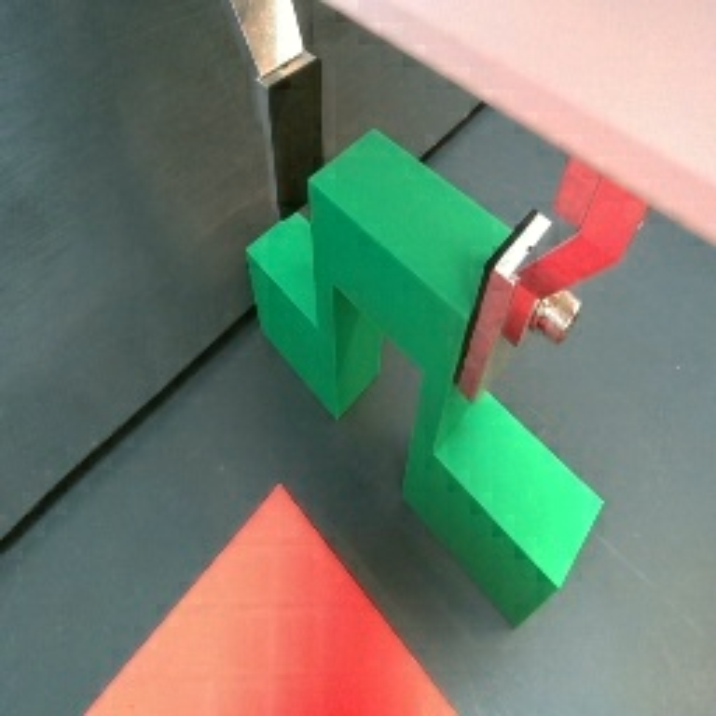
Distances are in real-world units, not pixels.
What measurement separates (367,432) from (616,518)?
11.4cm

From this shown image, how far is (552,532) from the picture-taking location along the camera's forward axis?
0.468 feet

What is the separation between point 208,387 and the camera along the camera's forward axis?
0.730 feet

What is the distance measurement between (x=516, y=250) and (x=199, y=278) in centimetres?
16.5

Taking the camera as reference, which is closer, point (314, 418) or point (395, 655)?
point (395, 655)

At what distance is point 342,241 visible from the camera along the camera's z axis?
139 millimetres

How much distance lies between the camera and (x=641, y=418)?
21.4cm

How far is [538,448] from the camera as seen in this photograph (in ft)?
0.512

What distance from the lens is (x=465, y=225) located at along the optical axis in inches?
4.97

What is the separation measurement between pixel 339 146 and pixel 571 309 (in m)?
0.191

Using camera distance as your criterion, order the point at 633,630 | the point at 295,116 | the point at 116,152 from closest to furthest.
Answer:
the point at 295,116 → the point at 633,630 → the point at 116,152

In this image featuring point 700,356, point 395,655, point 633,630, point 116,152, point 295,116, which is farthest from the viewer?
point 700,356

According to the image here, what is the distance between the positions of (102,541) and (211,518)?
0.047 metres

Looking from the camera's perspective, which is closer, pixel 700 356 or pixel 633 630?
pixel 633 630

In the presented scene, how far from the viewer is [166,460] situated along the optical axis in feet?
0.672

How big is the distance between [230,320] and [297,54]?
4.57 inches

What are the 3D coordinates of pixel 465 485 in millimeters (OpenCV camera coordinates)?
(40, 32, 151)

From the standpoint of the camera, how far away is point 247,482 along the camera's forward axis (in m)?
0.200

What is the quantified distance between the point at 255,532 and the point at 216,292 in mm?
118

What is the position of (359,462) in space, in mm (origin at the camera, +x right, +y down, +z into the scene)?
(5, 36, 204)

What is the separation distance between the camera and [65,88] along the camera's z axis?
18.5 centimetres

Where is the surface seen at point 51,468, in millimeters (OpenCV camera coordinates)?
(-128, 35, 187)

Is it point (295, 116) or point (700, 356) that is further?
point (700, 356)
